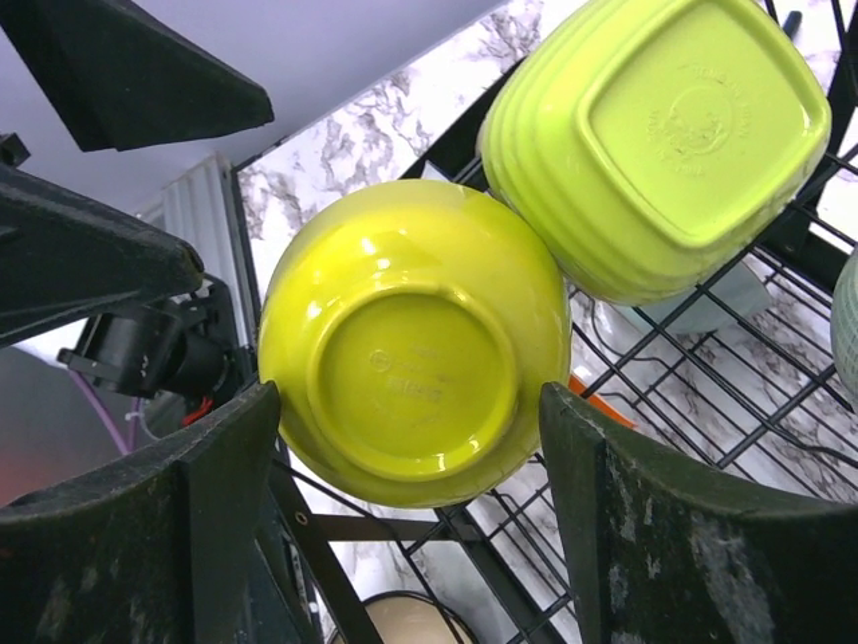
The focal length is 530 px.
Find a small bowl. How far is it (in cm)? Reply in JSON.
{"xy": [416, 332], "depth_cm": 13.5}
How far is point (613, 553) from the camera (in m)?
0.088
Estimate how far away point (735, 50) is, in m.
0.142
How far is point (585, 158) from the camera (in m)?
0.145
